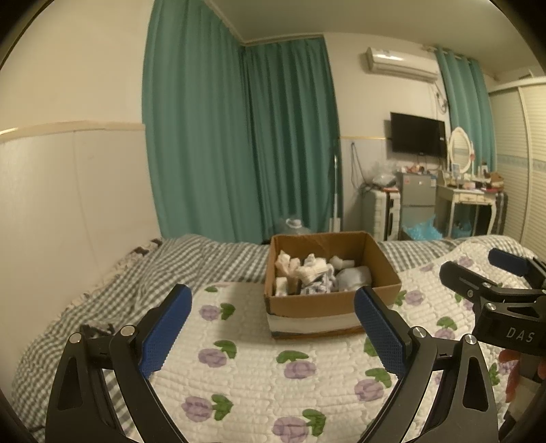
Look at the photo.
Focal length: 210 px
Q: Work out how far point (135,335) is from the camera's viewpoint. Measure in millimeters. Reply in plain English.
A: Looking through the camera, point (135,335) is about 63 mm away.
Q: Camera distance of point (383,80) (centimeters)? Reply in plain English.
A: Relative to the camera, point (383,80) sits at a depth of 159.2 cm.
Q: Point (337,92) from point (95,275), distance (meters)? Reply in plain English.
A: In the real scene, point (337,92) and point (95,275) are separated by 2.386 m, point to point.
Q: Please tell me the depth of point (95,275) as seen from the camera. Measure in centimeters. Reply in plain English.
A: In this image, the depth of point (95,275) is roughly 44.6 cm.
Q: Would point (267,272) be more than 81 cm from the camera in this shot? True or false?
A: False.
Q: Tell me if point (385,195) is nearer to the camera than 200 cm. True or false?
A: True.
